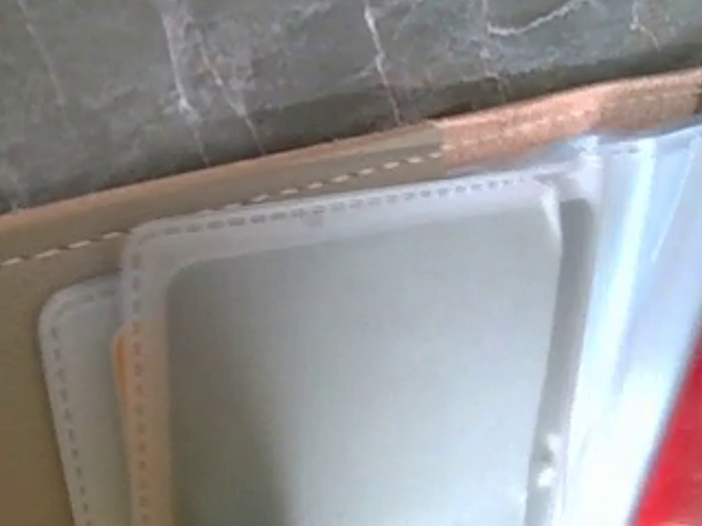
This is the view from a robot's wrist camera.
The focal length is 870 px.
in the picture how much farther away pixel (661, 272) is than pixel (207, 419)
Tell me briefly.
3.1 centimetres.
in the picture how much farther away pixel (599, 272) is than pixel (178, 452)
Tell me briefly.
2.5 centimetres.
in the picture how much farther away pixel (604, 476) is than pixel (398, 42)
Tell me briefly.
3.3 centimetres.
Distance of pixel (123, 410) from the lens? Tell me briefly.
8.2 centimetres from the camera.
